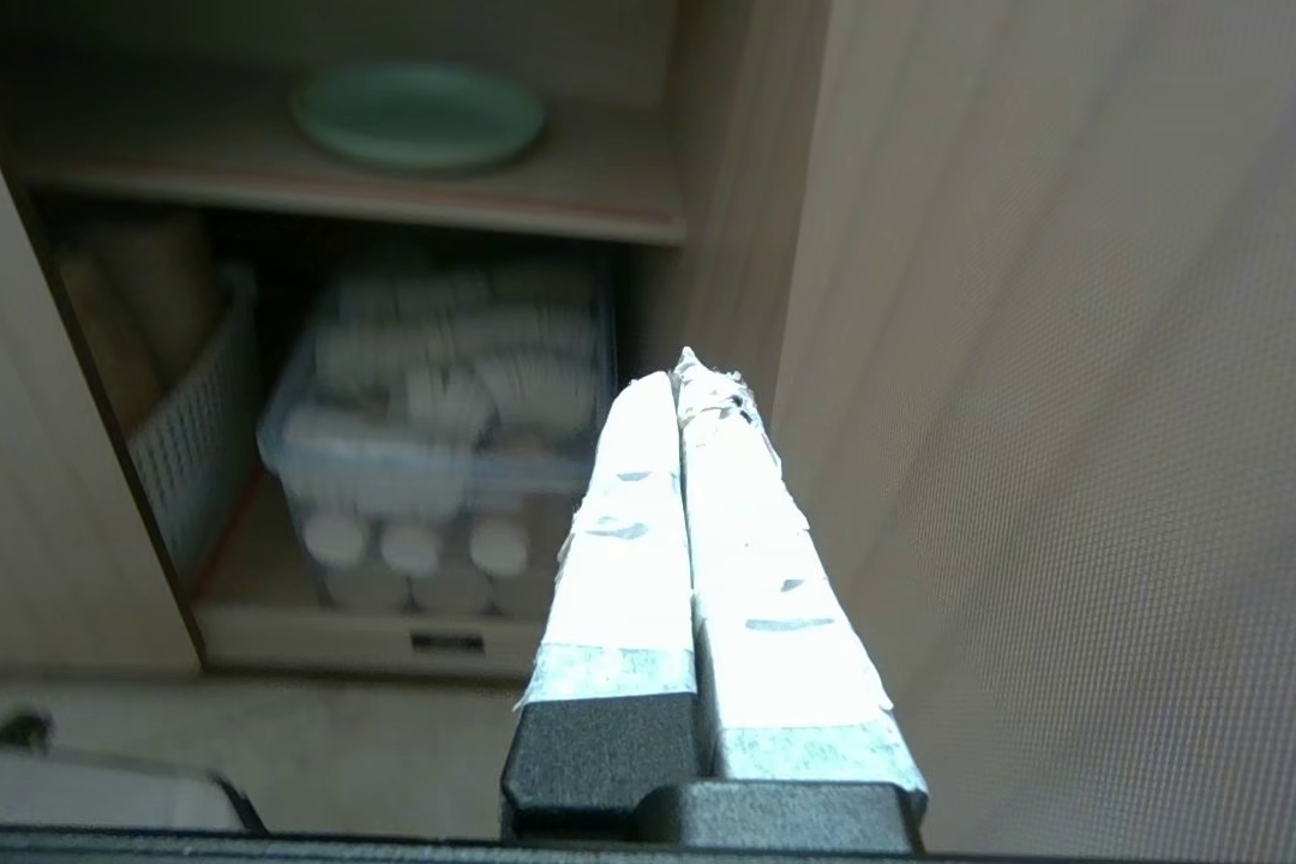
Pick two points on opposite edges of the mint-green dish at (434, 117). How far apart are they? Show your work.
Real span ≈ 19.5 cm
Edges: (294, 117), (544, 117)
Apparent span = 544 - 294 = 250 px
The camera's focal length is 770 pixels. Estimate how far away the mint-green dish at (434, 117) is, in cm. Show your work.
Depth = focal length · real span / apparent span = 770 · 19.5 / 250 = 60.1 cm
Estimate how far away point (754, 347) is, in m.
0.39
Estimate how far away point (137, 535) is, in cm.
59.9
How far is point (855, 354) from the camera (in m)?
0.28
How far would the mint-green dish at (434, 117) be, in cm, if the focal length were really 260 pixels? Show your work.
Depth = focal length · real span / apparent span = 260 · 19.5 / 250 = 20.3 cm
